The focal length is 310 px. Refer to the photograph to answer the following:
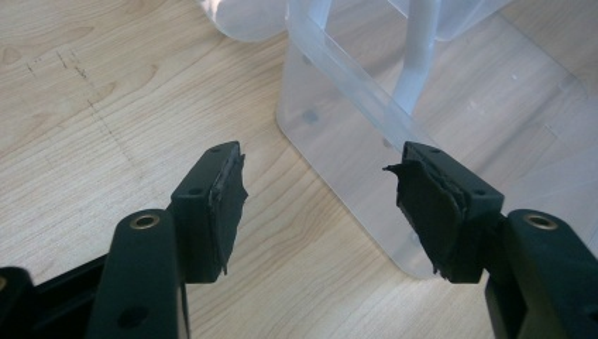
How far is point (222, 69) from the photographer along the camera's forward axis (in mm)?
248

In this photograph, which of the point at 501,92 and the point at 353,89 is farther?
the point at 501,92

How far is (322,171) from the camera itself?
0.723 feet

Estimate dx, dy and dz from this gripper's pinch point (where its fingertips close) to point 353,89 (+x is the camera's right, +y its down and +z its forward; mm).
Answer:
(20, -31, 31)

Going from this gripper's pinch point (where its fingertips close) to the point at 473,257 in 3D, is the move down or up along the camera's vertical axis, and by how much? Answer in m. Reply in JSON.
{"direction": "down", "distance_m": 0.027}

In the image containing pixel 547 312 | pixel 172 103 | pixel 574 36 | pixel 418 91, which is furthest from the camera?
pixel 574 36

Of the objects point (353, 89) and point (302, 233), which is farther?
point (302, 233)

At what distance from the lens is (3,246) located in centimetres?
17.4

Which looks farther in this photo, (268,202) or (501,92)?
(501,92)

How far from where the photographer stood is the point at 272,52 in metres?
0.264

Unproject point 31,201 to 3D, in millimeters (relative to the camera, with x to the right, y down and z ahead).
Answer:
(-164, 19, 186)

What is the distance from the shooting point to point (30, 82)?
215 mm

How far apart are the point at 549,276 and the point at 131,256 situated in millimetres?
80

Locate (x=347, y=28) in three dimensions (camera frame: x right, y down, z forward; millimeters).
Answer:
(46, -134, 291)

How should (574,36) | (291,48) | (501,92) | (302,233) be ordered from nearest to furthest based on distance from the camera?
(291,48) < (302,233) < (501,92) < (574,36)

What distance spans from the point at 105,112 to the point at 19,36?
9.4cm

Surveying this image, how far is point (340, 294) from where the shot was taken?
196 mm

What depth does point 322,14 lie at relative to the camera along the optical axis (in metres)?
0.144

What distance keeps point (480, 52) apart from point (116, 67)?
0.338 metres

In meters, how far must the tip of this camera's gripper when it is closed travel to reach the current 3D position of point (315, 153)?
0.108

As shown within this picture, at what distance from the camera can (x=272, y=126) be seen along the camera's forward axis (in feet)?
0.773

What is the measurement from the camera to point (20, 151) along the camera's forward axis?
0.196 meters

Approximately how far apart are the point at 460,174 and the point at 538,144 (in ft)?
0.858

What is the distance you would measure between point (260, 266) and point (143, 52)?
189 mm

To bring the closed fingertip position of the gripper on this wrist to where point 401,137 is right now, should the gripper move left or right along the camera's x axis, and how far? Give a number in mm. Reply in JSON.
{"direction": "right", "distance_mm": 40}

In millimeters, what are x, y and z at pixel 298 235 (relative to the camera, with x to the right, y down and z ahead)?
(-1, 44, 206)

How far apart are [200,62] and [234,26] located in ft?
0.167
